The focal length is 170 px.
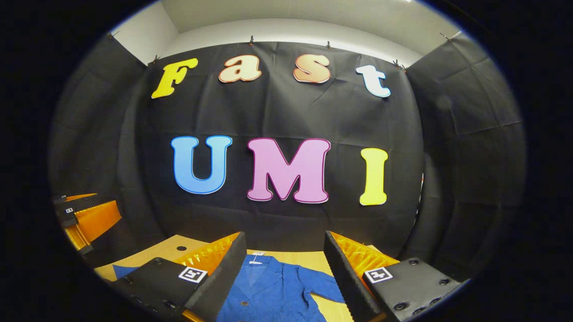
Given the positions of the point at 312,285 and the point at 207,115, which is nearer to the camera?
the point at 312,285

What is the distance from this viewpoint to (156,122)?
28.00 inches

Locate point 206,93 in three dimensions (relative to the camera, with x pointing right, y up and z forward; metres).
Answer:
(-0.441, 0.428, 0.752)

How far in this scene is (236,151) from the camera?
74.6 centimetres

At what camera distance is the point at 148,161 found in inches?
26.27

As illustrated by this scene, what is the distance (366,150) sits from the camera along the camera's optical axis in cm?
74.6

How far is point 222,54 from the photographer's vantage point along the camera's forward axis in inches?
31.14

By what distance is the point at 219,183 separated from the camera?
0.73 m

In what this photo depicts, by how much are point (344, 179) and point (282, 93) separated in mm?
573

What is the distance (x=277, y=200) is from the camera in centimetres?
73.3

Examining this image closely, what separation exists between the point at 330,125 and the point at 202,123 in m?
0.66

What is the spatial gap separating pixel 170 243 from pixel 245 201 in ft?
1.67

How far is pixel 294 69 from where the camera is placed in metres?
0.81

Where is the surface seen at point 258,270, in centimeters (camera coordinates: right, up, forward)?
(-10.4, -47.7, 48.7)

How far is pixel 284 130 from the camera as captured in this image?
0.75 m

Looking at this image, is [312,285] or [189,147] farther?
[189,147]

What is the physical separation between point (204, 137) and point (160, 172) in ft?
1.13

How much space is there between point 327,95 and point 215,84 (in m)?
0.63

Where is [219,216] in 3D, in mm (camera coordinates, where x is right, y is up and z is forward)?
(-337, -319, 731)

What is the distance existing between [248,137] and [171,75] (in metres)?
0.79
